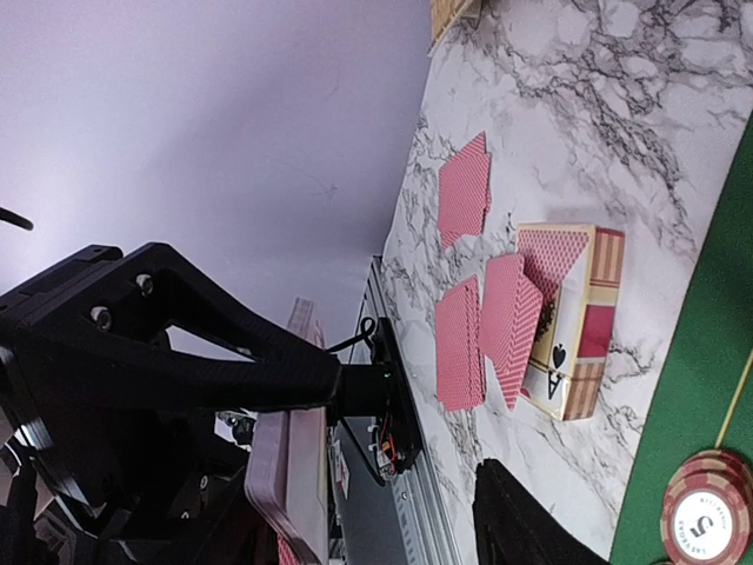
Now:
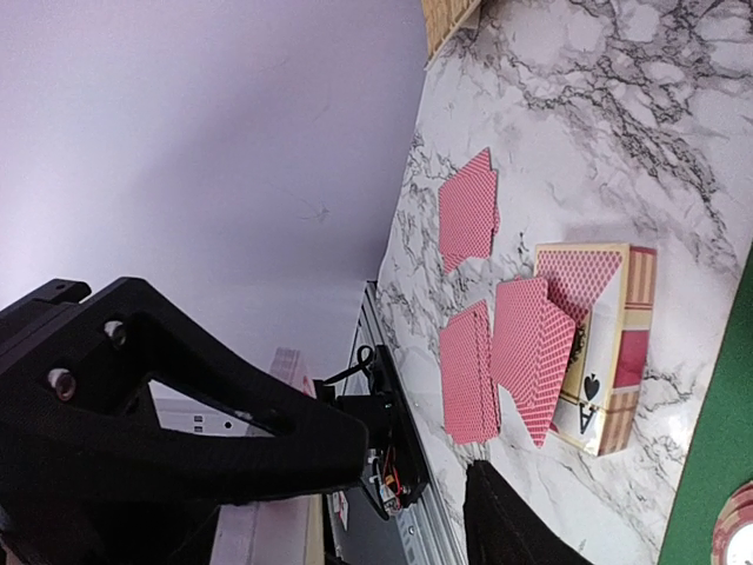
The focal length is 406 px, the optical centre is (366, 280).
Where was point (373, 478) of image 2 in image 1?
[372, 446]
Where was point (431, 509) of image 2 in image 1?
[423, 475]
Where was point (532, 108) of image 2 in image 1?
[523, 96]
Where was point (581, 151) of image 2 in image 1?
[564, 138]
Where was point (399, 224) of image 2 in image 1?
[403, 201]
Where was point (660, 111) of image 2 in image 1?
[634, 103]
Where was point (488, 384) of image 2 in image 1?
[476, 354]
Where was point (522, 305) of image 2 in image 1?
[504, 279]
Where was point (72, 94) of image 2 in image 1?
[90, 75]
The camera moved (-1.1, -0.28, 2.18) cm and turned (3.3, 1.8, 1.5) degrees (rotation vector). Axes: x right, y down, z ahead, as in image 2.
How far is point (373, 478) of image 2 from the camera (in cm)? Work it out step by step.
In image 1: (372, 446)
Lens distortion: too large to triangulate
Estimated depth ~ 48.3 cm
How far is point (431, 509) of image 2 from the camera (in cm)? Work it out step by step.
In image 1: (423, 475)
Lens distortion: too large to triangulate
Estimated depth ~ 33.2 cm
